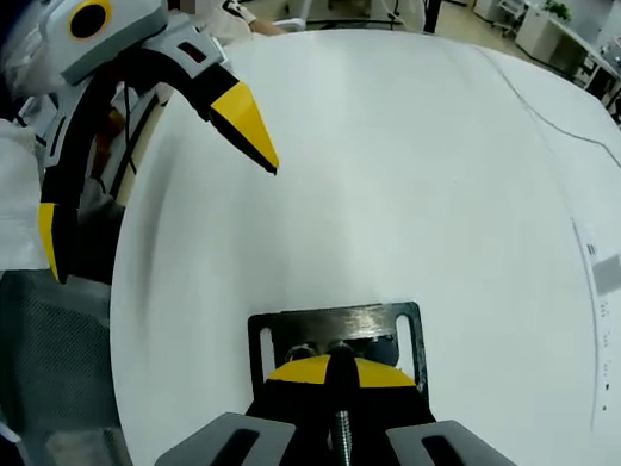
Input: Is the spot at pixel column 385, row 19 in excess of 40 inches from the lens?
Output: yes
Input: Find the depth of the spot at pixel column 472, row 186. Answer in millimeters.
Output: about 222 millimeters
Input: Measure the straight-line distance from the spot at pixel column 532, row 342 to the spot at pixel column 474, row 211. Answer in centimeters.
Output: about 14.8 centimeters
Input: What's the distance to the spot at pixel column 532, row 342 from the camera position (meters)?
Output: about 0.155 meters
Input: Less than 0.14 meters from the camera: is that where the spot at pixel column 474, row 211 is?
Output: no
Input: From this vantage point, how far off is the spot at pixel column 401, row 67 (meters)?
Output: about 0.310 meters
